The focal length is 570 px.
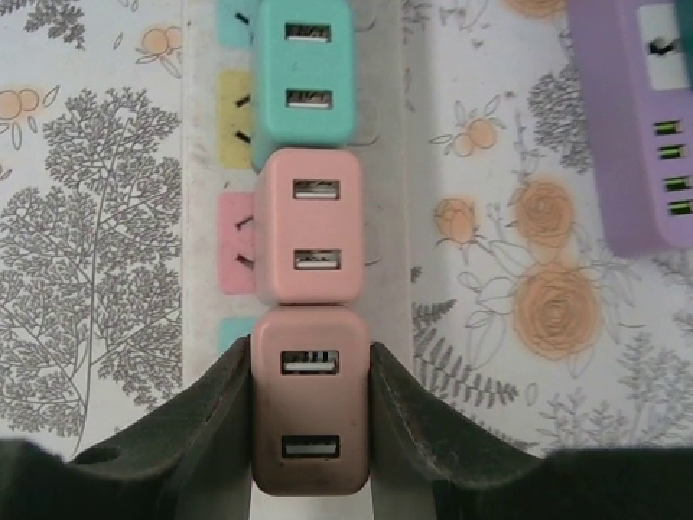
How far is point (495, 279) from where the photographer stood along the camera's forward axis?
0.237m

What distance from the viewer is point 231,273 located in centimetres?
18.6

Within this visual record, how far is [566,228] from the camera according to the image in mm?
246

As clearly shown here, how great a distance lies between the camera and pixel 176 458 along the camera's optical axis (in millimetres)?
70

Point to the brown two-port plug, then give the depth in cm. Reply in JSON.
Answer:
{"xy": [311, 406], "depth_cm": 12.8}

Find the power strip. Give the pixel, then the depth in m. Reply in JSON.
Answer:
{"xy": [391, 111], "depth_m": 0.212}

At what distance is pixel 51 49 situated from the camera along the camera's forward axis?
21.1cm

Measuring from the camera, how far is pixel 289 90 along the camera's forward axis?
0.148m

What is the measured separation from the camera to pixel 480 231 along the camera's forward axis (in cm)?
23.8

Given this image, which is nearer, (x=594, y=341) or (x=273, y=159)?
(x=273, y=159)

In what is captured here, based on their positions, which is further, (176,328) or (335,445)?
(176,328)

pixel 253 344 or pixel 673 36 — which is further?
pixel 673 36

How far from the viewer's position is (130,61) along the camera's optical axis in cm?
21.6

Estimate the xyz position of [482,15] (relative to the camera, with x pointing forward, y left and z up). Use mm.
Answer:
(248, -58, 105)

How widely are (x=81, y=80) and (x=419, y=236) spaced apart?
0.144 m

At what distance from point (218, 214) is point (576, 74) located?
0.171 metres

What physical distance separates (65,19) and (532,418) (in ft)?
0.794

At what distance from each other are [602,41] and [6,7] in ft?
0.767

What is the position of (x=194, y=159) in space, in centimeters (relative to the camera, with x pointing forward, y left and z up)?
(18.8, 5.1, 3.3)
